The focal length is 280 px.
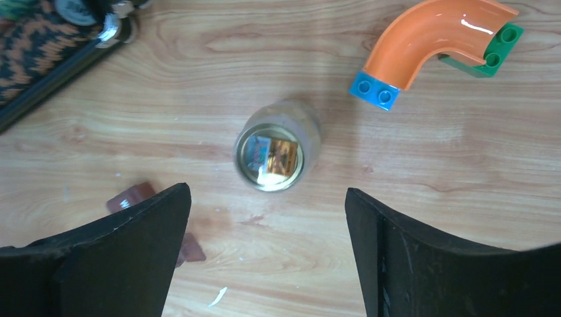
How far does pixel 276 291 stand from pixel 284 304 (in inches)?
0.64

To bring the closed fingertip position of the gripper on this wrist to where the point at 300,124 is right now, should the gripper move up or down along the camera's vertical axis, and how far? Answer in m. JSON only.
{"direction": "up", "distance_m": 0.036}

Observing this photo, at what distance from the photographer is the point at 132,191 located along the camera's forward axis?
10.16 inches

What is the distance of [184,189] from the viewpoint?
0.14 meters

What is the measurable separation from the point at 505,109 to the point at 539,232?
10.4 centimetres

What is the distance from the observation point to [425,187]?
0.754ft

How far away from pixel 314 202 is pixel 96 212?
22.9 cm

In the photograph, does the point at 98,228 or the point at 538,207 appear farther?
the point at 538,207

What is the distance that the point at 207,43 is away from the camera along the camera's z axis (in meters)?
0.23

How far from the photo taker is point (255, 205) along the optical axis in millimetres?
261

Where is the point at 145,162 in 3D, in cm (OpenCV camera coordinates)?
(-12.7, 0.6, 27.1)

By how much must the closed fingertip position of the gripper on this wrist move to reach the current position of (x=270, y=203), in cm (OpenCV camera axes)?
(-0.1, 2.5, 10.9)

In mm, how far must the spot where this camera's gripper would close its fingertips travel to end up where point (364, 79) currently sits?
111

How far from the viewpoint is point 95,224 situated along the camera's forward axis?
3.67 inches

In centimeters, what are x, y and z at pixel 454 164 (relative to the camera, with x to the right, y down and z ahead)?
(13.9, 0.6, 22.1)

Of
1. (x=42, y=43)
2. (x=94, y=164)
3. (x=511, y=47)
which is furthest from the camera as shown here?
(x=94, y=164)

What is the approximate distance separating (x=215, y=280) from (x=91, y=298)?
0.768 ft

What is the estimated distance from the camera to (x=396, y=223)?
9.1 centimetres

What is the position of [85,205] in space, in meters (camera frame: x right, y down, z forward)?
(-0.203, 0.052, 0.297)

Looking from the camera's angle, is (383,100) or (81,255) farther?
(383,100)

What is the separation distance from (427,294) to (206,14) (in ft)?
0.78

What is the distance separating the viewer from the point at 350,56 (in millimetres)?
216

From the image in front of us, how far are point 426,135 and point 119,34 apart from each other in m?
0.25

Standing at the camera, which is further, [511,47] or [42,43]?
[42,43]

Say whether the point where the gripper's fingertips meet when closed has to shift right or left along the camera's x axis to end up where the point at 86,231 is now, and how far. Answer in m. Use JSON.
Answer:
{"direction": "left", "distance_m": 0.052}

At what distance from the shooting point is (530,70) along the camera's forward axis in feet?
0.65

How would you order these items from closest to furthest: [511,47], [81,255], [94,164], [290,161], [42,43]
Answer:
[81,255]
[290,161]
[511,47]
[42,43]
[94,164]
